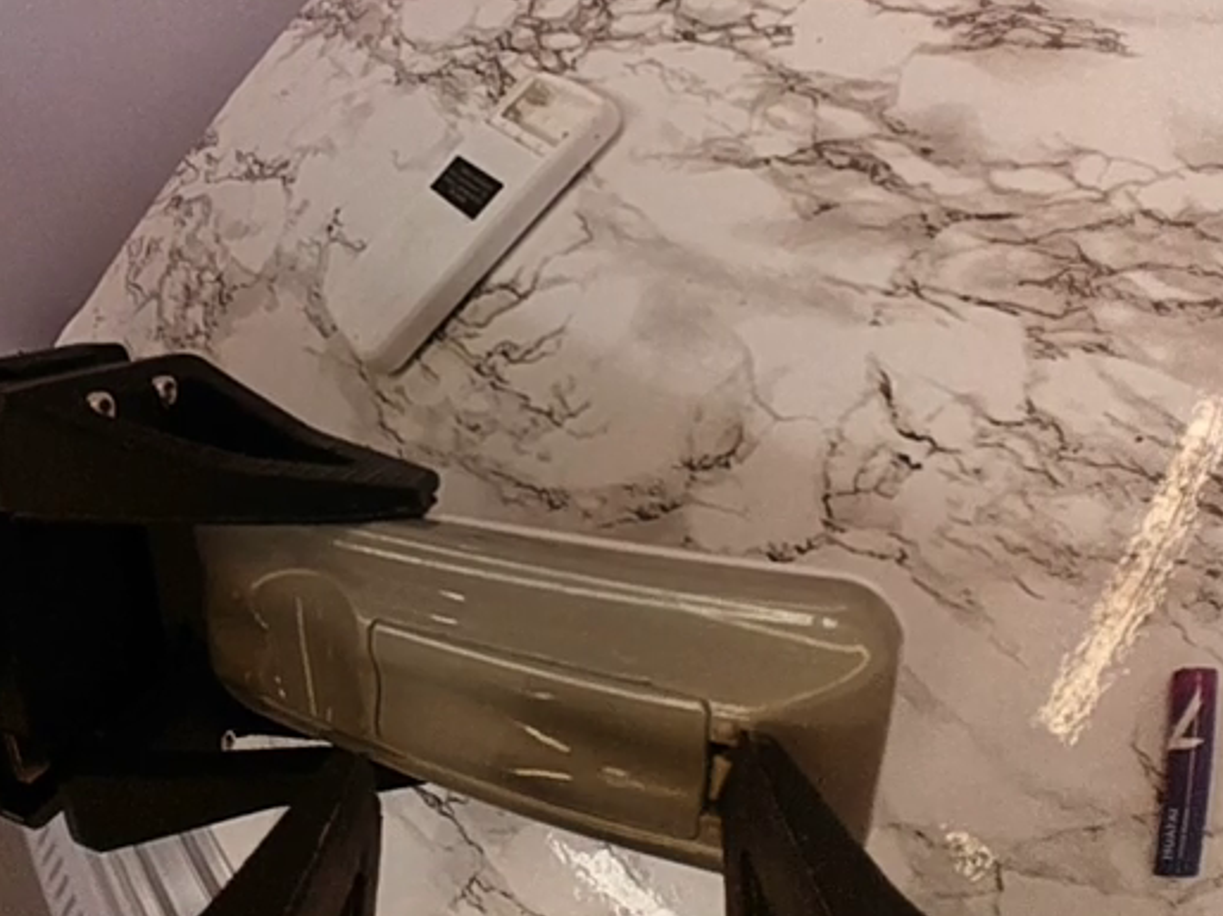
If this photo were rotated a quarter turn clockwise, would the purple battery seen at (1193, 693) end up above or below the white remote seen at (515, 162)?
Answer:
below
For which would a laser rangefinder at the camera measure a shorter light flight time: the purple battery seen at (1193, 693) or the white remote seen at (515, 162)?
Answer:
the purple battery
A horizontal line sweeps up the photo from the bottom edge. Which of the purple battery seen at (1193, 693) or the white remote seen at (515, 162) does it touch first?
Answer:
the purple battery
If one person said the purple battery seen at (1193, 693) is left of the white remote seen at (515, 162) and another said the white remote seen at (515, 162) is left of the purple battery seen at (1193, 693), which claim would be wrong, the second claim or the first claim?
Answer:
the first claim
